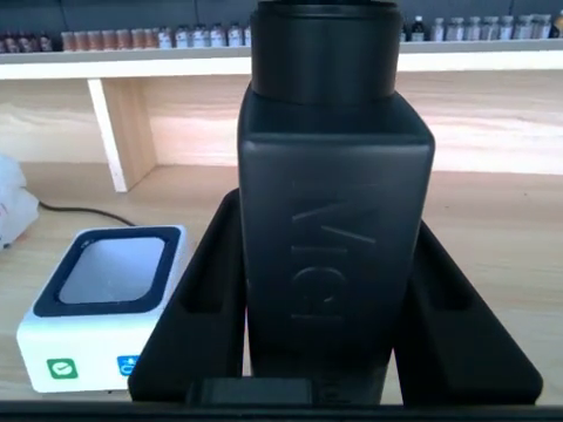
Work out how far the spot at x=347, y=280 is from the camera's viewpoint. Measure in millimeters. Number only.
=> 79
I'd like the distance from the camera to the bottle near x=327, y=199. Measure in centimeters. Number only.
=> 7.0
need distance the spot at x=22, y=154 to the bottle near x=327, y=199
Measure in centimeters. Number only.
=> 73.4
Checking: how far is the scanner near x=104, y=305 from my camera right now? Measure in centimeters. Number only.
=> 22.2
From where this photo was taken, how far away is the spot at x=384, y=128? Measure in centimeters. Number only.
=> 6.8
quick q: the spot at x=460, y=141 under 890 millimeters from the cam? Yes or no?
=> Yes.
